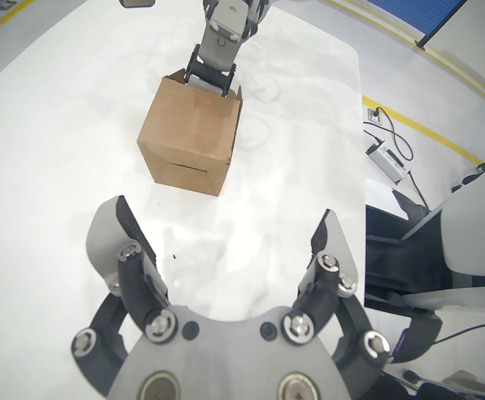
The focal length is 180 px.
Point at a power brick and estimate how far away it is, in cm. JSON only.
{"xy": [387, 163], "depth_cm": 114.4}
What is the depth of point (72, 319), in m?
0.15
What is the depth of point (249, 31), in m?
0.15
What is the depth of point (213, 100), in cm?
17.6
